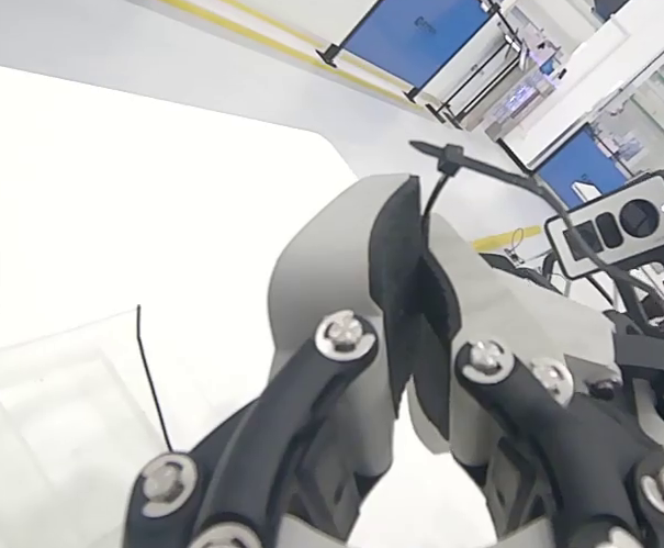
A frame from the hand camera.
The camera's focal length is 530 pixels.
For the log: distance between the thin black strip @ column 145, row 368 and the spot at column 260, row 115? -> 220.2 cm
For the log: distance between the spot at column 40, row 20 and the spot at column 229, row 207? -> 161.2 cm
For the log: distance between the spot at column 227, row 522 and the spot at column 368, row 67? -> 413.0 cm
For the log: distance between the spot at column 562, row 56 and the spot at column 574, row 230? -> 562.3 cm
